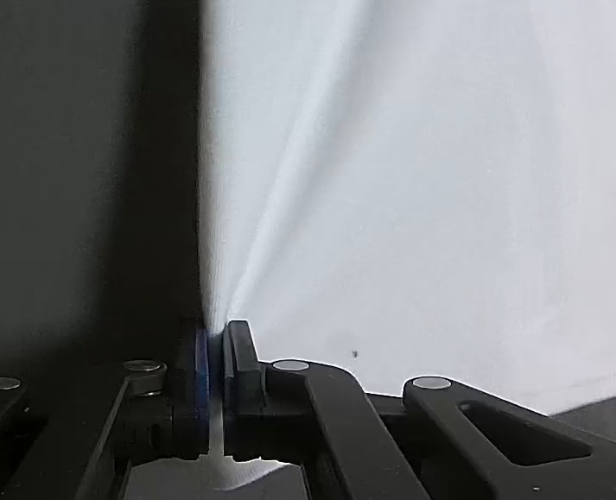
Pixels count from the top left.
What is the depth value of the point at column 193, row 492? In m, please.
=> 0.137
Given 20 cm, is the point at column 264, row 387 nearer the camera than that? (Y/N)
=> Y
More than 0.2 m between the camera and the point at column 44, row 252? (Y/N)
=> N
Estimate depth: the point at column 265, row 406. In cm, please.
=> 10.5
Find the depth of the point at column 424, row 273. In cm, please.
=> 15.9
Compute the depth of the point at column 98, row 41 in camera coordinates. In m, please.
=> 0.130
